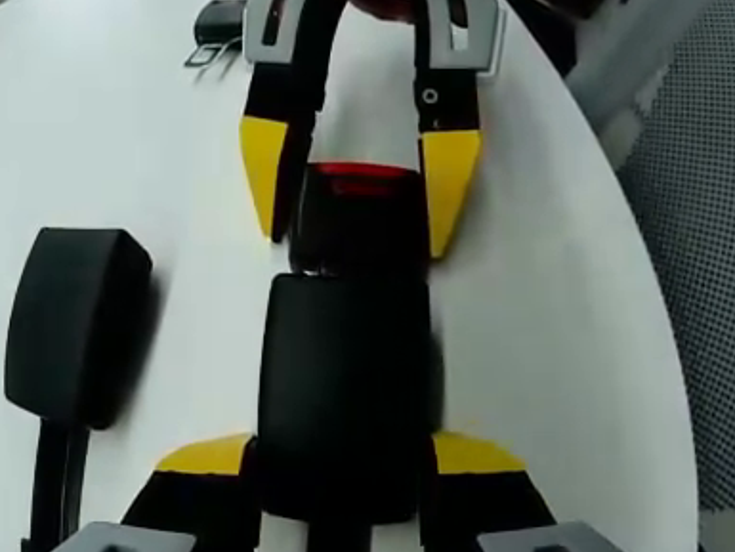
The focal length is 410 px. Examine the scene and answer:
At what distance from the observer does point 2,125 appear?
8.02 inches

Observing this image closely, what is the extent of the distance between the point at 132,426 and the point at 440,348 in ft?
0.38

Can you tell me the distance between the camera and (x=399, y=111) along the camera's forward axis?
0.21 m

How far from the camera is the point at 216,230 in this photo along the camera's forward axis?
0.537ft

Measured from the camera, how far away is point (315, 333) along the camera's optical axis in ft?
0.37

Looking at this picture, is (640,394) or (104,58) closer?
(640,394)

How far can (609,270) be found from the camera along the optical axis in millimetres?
163

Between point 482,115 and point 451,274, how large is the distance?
0.11 metres

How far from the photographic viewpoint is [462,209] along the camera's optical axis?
0.574 ft

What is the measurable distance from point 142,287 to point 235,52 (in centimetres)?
18.5

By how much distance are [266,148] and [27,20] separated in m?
0.56

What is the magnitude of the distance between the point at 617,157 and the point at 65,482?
13.30 inches

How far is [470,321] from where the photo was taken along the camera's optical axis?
149 mm

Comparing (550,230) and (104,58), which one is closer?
(550,230)

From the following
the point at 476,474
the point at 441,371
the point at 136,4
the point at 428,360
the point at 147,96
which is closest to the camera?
the point at 476,474

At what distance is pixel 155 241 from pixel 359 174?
3.71 inches

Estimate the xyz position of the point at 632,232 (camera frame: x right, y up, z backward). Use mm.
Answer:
(137, 19, -174)

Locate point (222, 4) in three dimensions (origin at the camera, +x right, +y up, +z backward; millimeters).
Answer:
(-100, 191, -225)

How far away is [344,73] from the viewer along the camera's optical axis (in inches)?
8.76

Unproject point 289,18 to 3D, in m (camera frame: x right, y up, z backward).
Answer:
(-0.029, 0.099, -0.130)

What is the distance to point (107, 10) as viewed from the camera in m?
0.30

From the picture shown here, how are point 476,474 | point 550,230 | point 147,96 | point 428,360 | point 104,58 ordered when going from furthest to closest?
point 104,58, point 147,96, point 550,230, point 428,360, point 476,474

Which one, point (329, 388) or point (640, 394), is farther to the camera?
point (640, 394)
